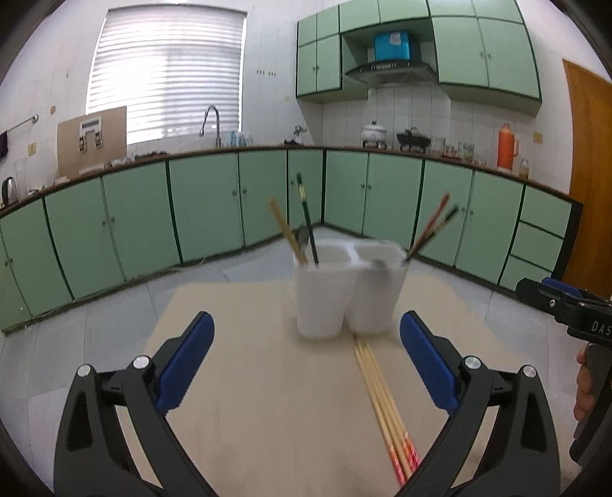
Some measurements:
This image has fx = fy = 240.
(1) What distance separates pixel 377,71 from the camera? No need to be exact.
Solution: 1.4 m.
(2) What distance separates pixel 373,277 from the camera? No need to be exact.
Solution: 0.3 m.
(3) What distance separates pixel 155,241 from the camera? No need to be exact.
Solution: 1.2 m.
(4) What distance separates pixel 127,137 from the camera? No need to be exact.
Solution: 1.3 m.
(5) What distance separates pixel 240,240 from the camera? No need to be exact.
Solution: 1.7 m.
(6) What distance separates pixel 367,98 from the camera? No need to be exact.
Solution: 2.0 m.
(7) Estimate the distance between the camera and pixel 229,55. No need to be exact.
Solution: 1.5 m.
